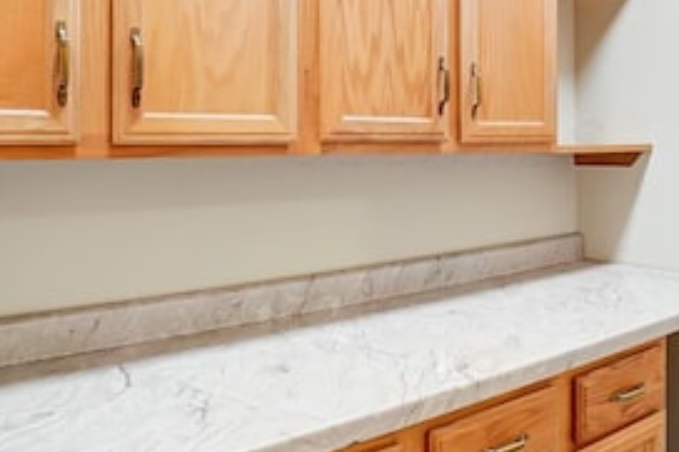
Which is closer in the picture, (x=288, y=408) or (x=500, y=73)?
(x=288, y=408)

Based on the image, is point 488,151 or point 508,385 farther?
point 488,151

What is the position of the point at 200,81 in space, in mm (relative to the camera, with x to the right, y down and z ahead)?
(-251, -277, 1306)

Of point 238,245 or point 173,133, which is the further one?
point 238,245

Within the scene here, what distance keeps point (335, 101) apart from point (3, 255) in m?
0.72

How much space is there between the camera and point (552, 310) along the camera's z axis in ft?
5.76

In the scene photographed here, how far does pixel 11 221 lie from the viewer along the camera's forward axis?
148cm

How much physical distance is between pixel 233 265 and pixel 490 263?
854 mm

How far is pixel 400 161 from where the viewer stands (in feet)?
6.48

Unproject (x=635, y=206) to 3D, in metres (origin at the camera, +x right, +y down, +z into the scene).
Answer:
(1.02, -0.07, 2.21)

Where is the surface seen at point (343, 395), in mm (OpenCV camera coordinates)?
(17, 288, 1241)

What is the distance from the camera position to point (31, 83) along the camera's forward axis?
1.17m

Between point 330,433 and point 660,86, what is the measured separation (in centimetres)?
162

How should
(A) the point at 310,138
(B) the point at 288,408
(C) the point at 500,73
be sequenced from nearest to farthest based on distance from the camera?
1. (B) the point at 288,408
2. (A) the point at 310,138
3. (C) the point at 500,73

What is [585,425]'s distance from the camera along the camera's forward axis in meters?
1.52

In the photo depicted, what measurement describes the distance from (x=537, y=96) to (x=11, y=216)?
1.27 metres

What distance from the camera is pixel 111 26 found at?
4.00 feet

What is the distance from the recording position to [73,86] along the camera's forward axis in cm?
119

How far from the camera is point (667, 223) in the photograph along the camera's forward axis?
2.11 metres

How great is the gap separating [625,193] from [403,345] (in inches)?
46.0

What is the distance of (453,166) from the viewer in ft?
6.85

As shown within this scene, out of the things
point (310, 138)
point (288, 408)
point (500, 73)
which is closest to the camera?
point (288, 408)

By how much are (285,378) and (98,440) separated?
1.13ft
